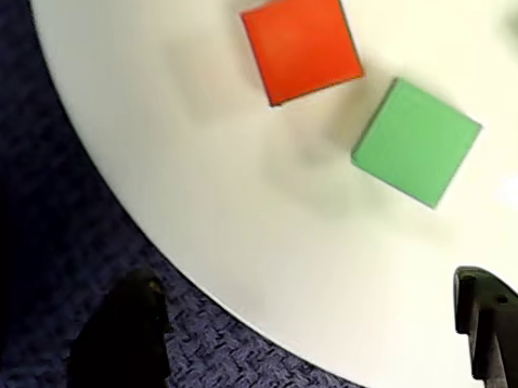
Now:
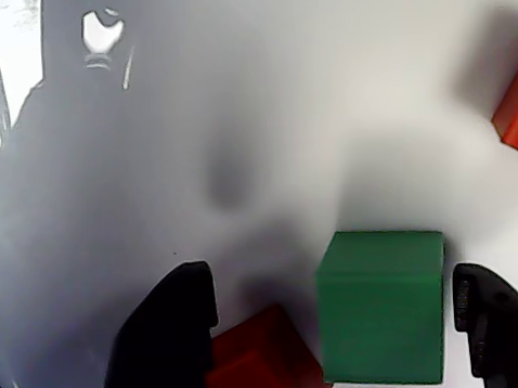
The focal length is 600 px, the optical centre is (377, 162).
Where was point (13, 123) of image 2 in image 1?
out of view
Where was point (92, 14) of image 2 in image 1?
out of view
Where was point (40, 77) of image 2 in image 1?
out of view
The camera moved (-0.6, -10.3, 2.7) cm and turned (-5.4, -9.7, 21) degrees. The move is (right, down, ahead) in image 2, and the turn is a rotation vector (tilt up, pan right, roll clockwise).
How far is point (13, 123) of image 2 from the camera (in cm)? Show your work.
Match in image 1: out of view, so can't triangulate
Depth by eye ≈ 11.1 cm
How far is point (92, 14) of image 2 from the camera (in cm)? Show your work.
Match in image 1: out of view, so can't triangulate
Depth by eye ≈ 10.7 cm
